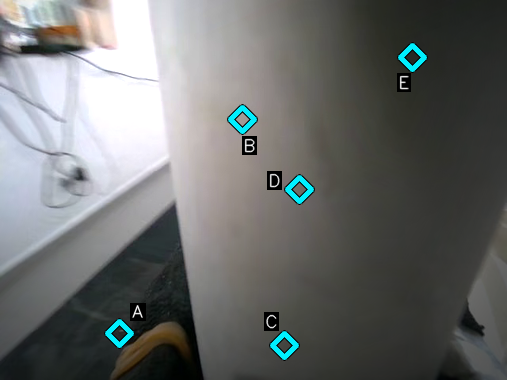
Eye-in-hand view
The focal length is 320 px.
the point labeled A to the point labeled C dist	0.217 m.
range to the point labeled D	0.050 m.
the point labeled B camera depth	0.049 m.
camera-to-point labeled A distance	0.235 m.
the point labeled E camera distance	0.041 m.
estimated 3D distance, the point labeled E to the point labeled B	0.025 m.
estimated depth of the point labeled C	0.061 m.
